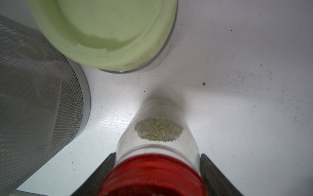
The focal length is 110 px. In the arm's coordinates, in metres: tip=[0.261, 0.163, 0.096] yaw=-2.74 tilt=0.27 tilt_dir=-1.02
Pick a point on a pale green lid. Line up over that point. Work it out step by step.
Pale green lid: pixel (104, 33)
Spot straight below the gripper: (160, 118)
Error right in the picture ≈ -0.032 m
Error up in the picture ≈ 0.089 m
Picture right, in the arm's axes = (cos(yaw), sin(yaw)) = (cos(-2.74), sin(-2.74)) = (-0.920, -0.391)
Picture up, in the arm's axes = (-sin(yaw), cos(yaw)) = (0.391, -0.920)
Move = error right · picture right + error up · picture up = -0.032 · (-0.920, -0.391) + 0.089 · (0.391, -0.920) = (0.064, -0.069) m
Target = tip + move = (0.261, 0.163) + (0.064, -0.069) = (0.325, 0.094) m
Length of the move = √(0.064² + (-0.069)²) = 0.094 m
Lined up to begin with (within 0.02 m)? 0.094 ≥ 0.02, so no
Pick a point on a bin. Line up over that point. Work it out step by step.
Bin: pixel (33, 88)
Spot straight below the gripper: (160, 118)
Error right in the picture ≈ -0.123 m
Error up in the picture ≈ 0.054 m
Picture right, in the arm's axes = (cos(yaw), sin(yaw)) = (cos(-2.74), sin(-2.74)) = (-0.920, -0.391)
Picture up, in the arm's axes = (-sin(yaw), cos(yaw)) = (0.391, -0.920)
Move = error right · picture right + error up · picture up = -0.123 · (-0.920, -0.391) + 0.054 · (0.391, -0.920) = (0.134, -0.002) m
Target = tip + move = (0.261, 0.163) + (0.134, -0.002) = (0.395, 0.161) m
Length of the move = √(0.134² + (-0.002)²) = 0.134 m
Lined up to begin with (within 0.02 m)? 0.134 ≥ 0.02, so no
